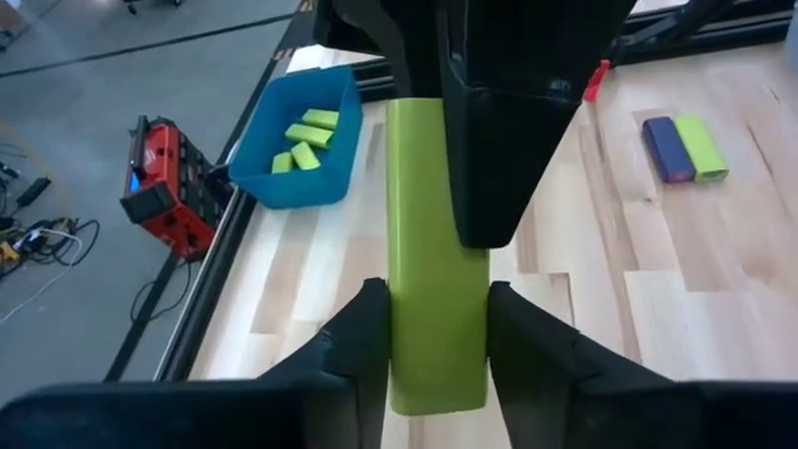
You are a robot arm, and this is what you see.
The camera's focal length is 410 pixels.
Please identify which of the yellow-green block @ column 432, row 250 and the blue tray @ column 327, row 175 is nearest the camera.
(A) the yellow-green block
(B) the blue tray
A
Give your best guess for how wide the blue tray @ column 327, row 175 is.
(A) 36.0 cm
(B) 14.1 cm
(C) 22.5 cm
B
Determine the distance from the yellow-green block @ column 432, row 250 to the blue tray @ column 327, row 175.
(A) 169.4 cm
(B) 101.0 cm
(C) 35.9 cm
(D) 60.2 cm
C
